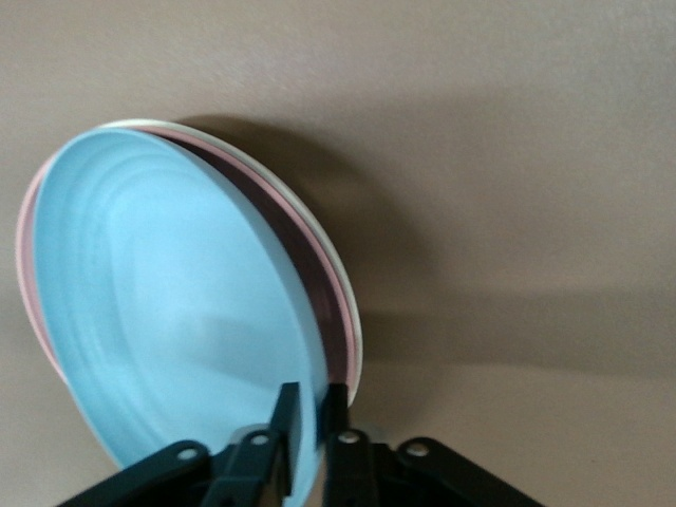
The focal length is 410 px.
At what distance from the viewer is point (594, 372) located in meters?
0.18

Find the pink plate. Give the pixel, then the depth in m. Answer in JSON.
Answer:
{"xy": [317, 290], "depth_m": 0.166}

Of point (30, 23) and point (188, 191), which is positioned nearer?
point (188, 191)

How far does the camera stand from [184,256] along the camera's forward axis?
0.639ft

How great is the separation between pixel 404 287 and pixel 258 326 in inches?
2.77

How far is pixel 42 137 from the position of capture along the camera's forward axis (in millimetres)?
225

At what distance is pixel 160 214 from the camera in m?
0.19

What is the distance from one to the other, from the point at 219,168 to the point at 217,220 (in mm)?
26

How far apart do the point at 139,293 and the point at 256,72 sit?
0.12 m

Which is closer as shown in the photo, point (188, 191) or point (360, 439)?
point (360, 439)

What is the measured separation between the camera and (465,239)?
0.18 m

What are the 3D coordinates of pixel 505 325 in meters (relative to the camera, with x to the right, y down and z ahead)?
(0.074, 0.032, 0.184)

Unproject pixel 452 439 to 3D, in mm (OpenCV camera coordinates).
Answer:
(58, 96, 211)

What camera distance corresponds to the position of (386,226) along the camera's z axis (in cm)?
18.2

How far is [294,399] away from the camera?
0.476ft

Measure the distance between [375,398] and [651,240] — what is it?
5.70 inches

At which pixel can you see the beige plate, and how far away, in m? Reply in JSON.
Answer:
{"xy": [356, 329], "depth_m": 0.169}

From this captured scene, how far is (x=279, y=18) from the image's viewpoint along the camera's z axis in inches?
6.44

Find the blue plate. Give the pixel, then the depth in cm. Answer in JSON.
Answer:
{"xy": [158, 317], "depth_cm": 21.2}

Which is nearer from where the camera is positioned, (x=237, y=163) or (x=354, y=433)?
(x=354, y=433)
